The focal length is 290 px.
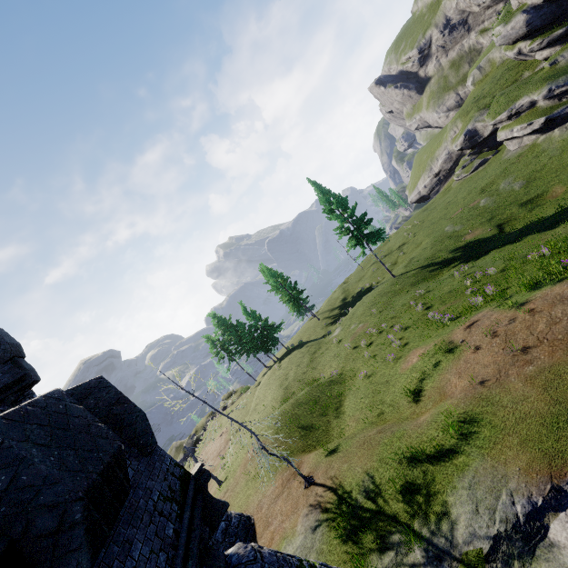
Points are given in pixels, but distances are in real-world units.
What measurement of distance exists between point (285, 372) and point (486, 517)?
89.2 ft

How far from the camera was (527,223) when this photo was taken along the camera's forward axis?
83.2ft

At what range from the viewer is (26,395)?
13.1m

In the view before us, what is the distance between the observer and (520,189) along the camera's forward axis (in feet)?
103

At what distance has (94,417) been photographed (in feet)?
14.2

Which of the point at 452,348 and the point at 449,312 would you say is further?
the point at 449,312

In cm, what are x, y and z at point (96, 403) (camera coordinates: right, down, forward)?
(-375, 239, 585)

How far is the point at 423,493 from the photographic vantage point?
9528mm

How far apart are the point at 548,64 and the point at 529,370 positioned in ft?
139

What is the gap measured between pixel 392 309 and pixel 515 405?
1732 centimetres

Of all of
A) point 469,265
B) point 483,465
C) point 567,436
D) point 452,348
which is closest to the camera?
point 567,436

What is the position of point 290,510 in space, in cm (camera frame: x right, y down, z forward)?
(30, 1020, 1308)

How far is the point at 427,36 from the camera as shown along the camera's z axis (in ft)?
196

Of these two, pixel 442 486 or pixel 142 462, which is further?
pixel 442 486

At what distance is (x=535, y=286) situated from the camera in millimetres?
13850

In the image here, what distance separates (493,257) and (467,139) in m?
32.4

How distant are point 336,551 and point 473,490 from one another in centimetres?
499

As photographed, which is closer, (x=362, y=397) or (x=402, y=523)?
(x=402, y=523)

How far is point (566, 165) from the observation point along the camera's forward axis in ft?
93.6

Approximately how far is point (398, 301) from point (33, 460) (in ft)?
92.2

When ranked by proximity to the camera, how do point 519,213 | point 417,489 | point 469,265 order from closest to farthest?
1. point 417,489
2. point 469,265
3. point 519,213

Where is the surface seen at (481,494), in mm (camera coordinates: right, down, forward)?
(5722, 6111, 8375)

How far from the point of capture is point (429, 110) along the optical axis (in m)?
62.8
